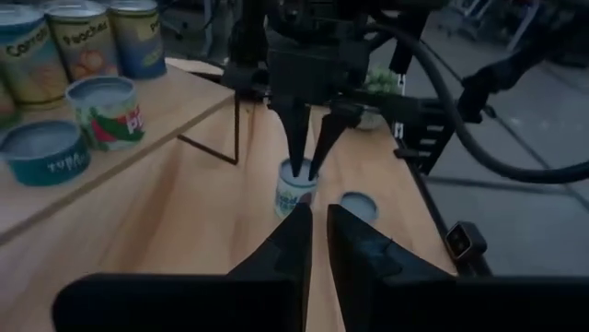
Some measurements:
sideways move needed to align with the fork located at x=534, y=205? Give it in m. I don't see a fork.
